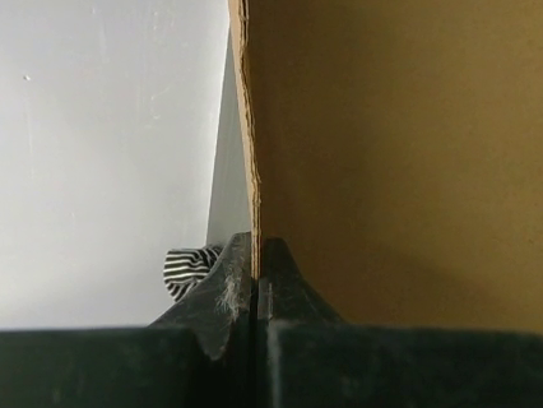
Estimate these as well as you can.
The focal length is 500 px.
What's the depth to the point at [357, 87]?
[1] 7.2 inches
[2] 4.1 inches
[3] 2.3 inches
[1] 7.2 inches
What's the distance from my viewpoint to the point at [534, 0]?
[1] 2.4 inches
[2] 1.4 inches
[3] 7.4 inches
[4] 4.2 inches
[3] 7.4 inches
what depth is the point at [516, 29] at
[1] 3.6 inches
[2] 15.1 inches
[3] 7.4 inches
[3] 7.4 inches
what is distance of the point at [419, 117] to the camera
[1] 4.9 inches
[2] 7.3 inches
[2] 7.3 inches
